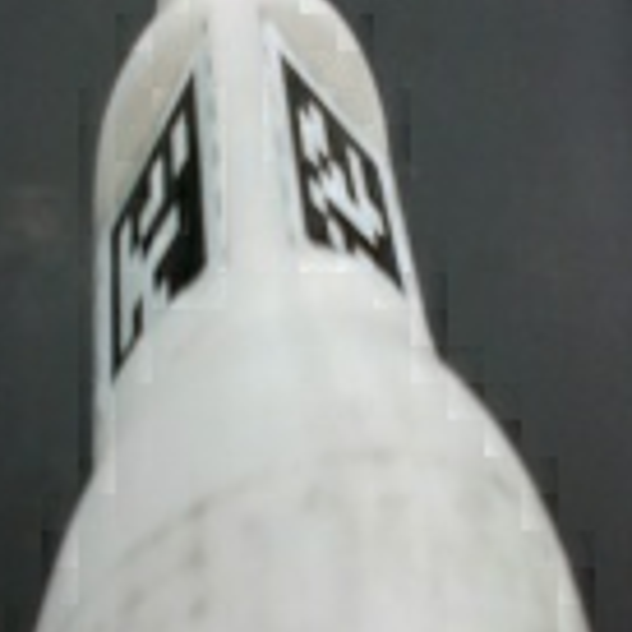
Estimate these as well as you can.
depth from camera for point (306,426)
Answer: I'd estimate 62 millimetres.
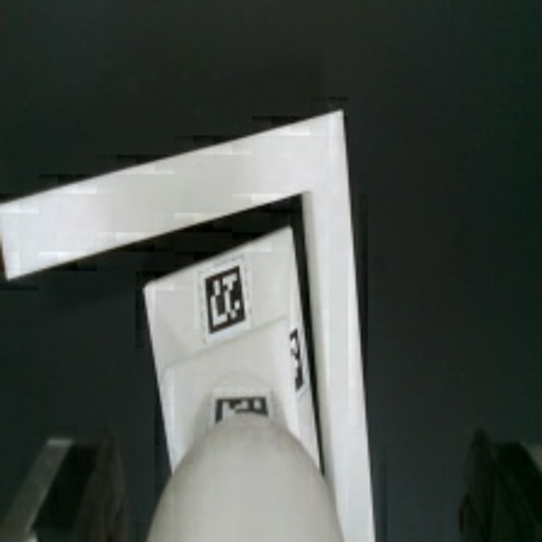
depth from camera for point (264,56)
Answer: I'd estimate 224 millimetres.
